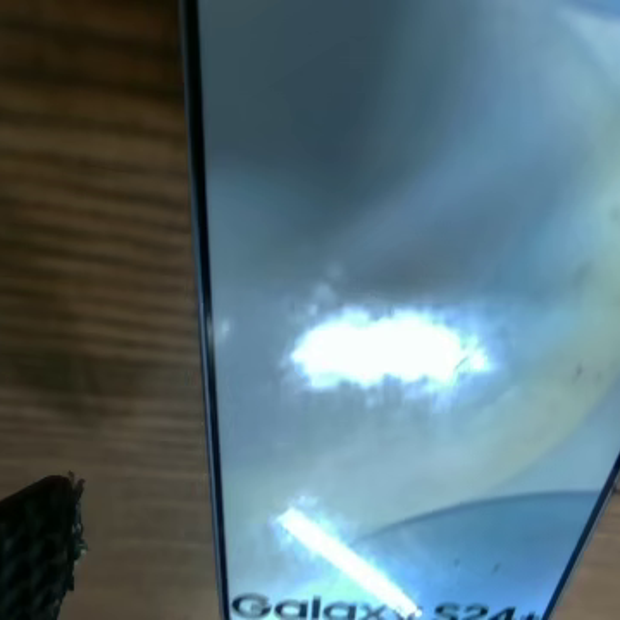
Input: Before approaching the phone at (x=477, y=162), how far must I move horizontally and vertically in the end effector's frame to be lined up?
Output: 1.8 cm right, then 5.7 cm up
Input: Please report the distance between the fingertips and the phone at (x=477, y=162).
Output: About 6.0 cm
